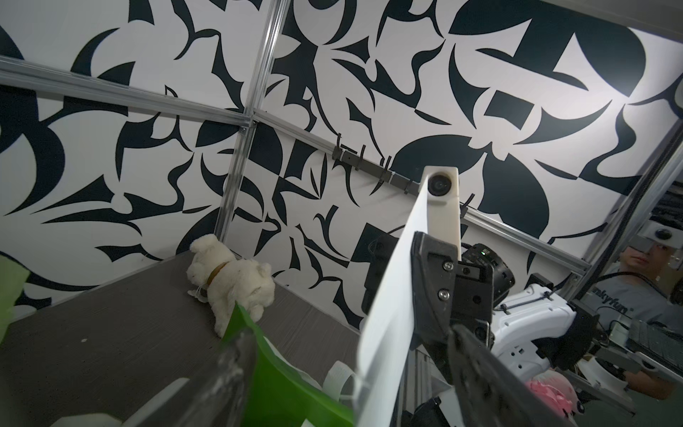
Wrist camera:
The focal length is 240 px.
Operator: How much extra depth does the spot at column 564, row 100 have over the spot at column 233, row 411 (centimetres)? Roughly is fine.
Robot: 48 centimetres
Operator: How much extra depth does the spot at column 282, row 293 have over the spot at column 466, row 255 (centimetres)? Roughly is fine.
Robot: 49 centimetres
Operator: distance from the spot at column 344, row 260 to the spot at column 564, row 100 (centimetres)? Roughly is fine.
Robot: 69 centimetres
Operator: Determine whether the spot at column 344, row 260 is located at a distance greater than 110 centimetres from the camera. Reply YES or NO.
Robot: NO
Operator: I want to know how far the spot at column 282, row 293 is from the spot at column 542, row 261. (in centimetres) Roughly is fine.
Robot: 74 centimetres
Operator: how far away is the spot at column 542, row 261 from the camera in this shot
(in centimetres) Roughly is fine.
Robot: 63 centimetres
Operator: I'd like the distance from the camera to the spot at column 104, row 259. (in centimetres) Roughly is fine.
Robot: 56 centimetres
